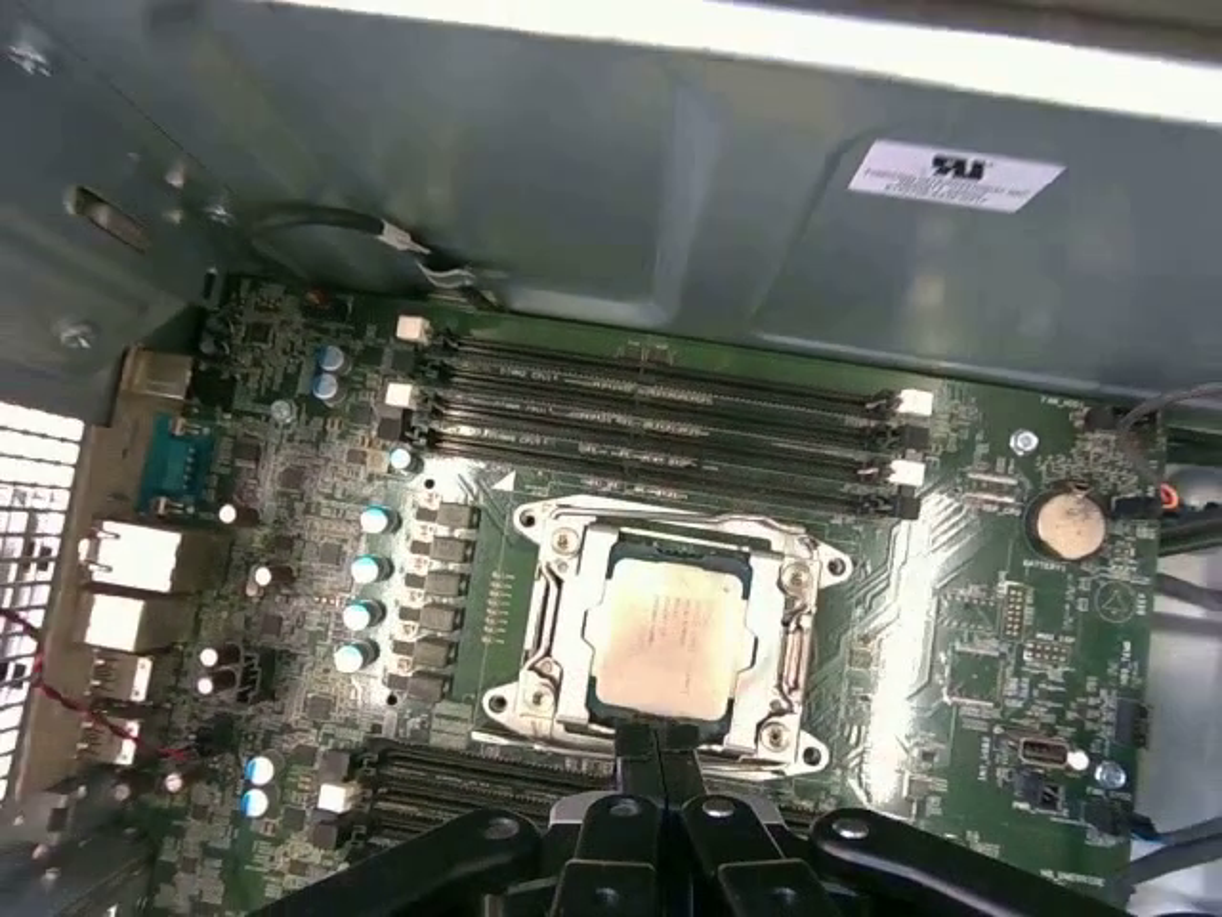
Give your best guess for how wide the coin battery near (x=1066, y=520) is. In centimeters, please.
2.3 centimeters
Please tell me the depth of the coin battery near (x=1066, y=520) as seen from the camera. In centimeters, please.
22.6 centimeters
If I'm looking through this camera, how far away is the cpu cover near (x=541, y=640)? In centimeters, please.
22.8 centimeters
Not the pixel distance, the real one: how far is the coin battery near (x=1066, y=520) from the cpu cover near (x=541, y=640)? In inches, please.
6.4 inches
